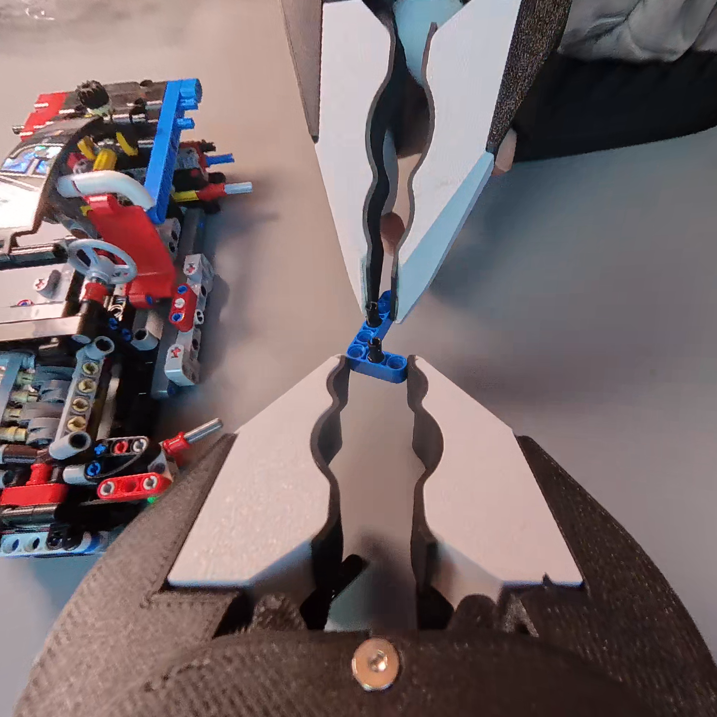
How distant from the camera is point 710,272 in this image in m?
0.187

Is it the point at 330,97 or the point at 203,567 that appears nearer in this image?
the point at 203,567

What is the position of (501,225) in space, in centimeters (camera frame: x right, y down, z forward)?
(7.9, -7.1, 21.9)

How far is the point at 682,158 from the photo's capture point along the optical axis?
0.741ft

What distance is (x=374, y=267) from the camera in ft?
0.505

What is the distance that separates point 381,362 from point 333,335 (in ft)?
0.194

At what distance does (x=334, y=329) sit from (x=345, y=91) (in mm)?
95

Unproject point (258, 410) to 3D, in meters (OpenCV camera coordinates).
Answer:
(-0.046, 0.025, 0.182)

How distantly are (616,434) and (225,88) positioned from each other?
13.64 inches

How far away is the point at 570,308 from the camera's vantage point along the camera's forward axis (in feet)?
0.615

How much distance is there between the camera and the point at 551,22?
0.123 metres

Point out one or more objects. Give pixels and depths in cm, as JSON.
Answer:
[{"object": "table", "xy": [593, 385], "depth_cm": 16.7}]

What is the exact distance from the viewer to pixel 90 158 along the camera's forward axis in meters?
0.224

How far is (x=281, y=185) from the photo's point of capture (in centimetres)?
25.7

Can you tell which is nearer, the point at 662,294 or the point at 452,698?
the point at 452,698

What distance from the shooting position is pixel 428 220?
0.141 meters

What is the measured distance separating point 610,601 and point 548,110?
256mm

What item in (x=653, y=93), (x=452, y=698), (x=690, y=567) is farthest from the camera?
(x=653, y=93)
